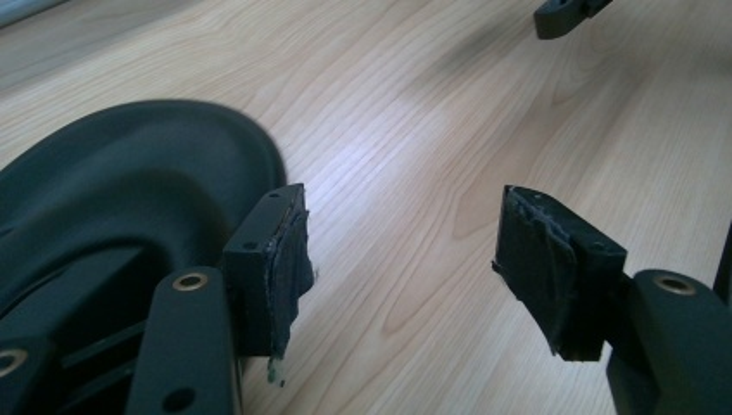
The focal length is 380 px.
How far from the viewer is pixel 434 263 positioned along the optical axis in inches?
7.02

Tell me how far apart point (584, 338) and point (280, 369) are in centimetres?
11.1

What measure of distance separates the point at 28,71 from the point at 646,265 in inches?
13.07

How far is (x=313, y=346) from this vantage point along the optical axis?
152 millimetres

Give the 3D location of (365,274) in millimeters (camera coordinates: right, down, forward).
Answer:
(0, 30, 170)

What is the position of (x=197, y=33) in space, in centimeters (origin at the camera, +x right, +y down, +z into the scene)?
(-9.6, -9.9, 21.2)

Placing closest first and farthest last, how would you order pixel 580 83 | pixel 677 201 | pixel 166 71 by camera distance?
pixel 166 71 < pixel 677 201 < pixel 580 83

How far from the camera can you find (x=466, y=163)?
208 millimetres

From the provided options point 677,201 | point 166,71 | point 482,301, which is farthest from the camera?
point 677,201

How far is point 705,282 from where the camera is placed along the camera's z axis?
0.674 ft

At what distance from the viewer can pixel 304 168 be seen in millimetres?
187

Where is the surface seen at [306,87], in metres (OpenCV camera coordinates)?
(-0.033, -0.067, 0.210)

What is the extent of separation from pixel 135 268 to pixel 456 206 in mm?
145

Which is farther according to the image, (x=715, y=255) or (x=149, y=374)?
(x=715, y=255)

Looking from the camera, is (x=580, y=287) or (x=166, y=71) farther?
(x=166, y=71)

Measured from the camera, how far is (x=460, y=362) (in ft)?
0.53

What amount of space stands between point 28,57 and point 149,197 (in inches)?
4.24

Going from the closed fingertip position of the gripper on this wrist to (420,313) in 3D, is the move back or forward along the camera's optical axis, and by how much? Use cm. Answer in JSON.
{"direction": "forward", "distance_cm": 5.5}

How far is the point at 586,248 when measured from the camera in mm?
72

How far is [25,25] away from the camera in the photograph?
0.629 ft

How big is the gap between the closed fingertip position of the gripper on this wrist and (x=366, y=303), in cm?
6.7

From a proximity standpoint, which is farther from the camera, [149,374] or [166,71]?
[166,71]

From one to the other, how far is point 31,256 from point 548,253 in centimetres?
15.9

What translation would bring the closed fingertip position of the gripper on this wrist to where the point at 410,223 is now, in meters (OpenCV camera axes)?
(0.012, 0.006, 0.073)

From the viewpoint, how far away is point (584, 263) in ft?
0.23

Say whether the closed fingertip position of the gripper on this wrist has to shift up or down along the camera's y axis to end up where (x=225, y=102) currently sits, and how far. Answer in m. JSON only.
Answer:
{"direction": "up", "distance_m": 0.056}

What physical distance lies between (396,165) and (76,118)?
155mm
